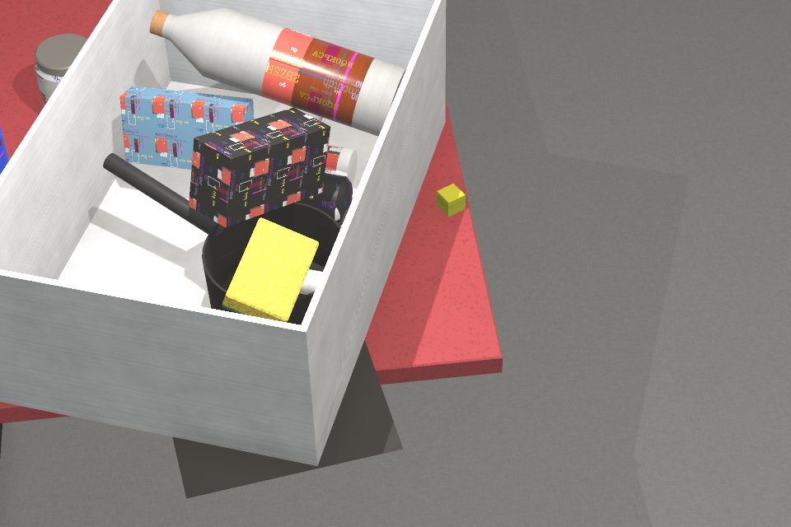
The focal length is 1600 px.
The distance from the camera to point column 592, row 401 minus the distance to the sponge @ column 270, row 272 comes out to 1.09 m.
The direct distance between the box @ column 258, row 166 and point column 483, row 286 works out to 0.32 m.
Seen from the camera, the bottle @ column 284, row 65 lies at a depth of 1.90 m.
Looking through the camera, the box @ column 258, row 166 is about 1.84 m away.
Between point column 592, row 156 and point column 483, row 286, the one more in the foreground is point column 483, row 286.
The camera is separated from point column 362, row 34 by 2.09 m.
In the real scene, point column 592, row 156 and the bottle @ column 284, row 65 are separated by 1.53 m, point to point.
